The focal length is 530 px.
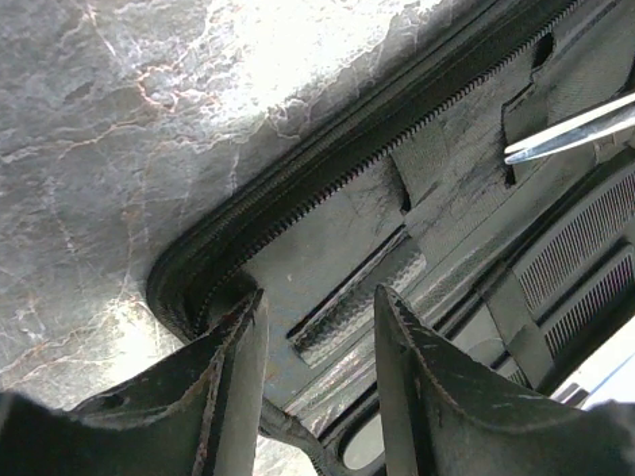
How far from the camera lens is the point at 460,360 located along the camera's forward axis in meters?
0.09

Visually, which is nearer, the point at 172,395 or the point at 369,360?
the point at 172,395

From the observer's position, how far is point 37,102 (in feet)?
0.31

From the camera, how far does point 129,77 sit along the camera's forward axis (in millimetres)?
101

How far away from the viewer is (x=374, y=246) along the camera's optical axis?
176 mm

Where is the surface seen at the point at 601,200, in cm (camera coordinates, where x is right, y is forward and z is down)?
(13.8, 25.2, -1.8)

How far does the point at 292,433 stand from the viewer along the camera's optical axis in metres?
0.20

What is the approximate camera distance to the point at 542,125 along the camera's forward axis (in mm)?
197

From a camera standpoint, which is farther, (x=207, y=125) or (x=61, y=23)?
(x=207, y=125)

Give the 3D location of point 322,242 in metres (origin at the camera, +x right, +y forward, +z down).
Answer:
(0.001, 0.157, 0.001)

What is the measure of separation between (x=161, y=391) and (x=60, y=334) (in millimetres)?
57

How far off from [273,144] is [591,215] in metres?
0.19

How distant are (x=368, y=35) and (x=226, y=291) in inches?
2.93

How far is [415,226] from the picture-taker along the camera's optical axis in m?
0.18

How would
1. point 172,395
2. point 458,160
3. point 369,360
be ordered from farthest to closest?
point 369,360 > point 458,160 > point 172,395

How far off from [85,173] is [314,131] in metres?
0.06

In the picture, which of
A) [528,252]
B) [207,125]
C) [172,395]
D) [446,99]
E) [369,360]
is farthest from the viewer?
[528,252]

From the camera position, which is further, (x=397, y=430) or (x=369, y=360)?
(x=369, y=360)

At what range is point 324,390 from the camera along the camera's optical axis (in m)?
0.20

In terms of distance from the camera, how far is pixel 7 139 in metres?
0.09

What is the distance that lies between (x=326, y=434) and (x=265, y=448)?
0.03m

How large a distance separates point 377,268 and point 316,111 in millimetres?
66

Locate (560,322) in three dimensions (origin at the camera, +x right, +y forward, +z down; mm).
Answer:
(124, 268, 43)
